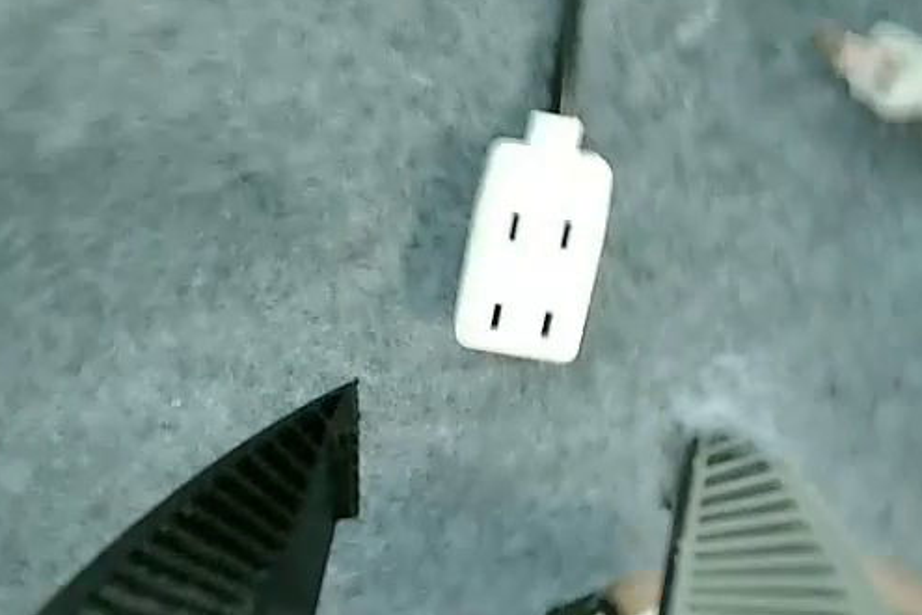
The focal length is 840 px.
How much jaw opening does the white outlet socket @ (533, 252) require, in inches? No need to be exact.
1 in
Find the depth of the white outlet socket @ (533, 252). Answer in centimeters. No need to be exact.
19 cm
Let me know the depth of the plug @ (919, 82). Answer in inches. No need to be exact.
7 in
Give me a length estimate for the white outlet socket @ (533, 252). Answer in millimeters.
56 mm
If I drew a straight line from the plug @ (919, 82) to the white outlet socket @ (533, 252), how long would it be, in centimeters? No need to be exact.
9 cm
